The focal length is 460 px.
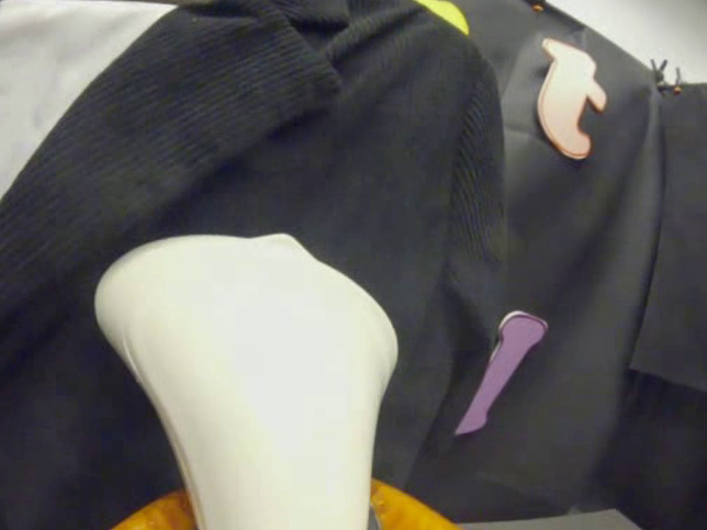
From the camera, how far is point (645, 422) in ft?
2.58

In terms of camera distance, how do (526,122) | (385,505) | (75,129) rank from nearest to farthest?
(385,505) → (75,129) → (526,122)

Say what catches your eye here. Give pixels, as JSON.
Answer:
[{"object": "jacket", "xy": [223, 212]}, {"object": "steamer", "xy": [260, 408]}]

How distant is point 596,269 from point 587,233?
3.52 inches

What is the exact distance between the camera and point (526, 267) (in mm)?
765

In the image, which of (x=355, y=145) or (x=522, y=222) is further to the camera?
(x=522, y=222)

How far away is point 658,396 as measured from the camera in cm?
78.3

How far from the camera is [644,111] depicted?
83.7cm

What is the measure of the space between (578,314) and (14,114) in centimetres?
91.5

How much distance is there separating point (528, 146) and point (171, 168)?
707mm

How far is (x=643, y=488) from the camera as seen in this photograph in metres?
0.72

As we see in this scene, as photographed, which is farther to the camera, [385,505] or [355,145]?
[355,145]

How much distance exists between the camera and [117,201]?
0.14m

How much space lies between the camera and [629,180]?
0.83 m

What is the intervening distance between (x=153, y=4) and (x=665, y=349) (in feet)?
3.18

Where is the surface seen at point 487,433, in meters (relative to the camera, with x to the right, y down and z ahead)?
(0.270, 0.365, 0.812)

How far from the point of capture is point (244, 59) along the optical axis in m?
0.16

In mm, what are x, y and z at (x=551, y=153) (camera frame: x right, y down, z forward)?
(353, -231, 742)
